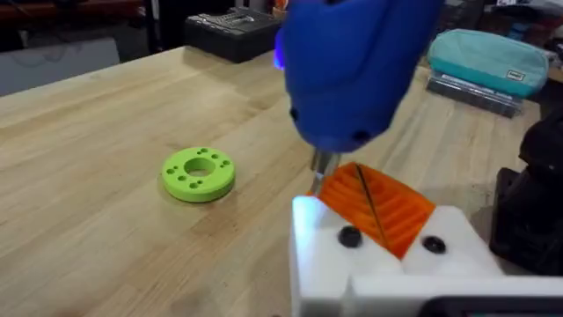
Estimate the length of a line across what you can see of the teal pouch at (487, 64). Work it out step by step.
Actual size ~ 11.7 cm
Edge pixels: (481, 85), (497, 35)
Apparent size = sqrt((497 - 481)**2 + (85 - 35)**2) = 52 px
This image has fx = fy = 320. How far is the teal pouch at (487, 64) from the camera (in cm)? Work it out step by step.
Depth = focal length * actual size / apparent size = 320 * 11.7 / 52 = 72.0 cm
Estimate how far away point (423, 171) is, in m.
0.492
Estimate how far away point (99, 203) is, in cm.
36.0
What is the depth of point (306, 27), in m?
0.093
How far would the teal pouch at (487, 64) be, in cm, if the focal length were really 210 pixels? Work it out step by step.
Depth = focal length * actual size / apparent size = 210 * 11.7 / 52 = 47.2 cm
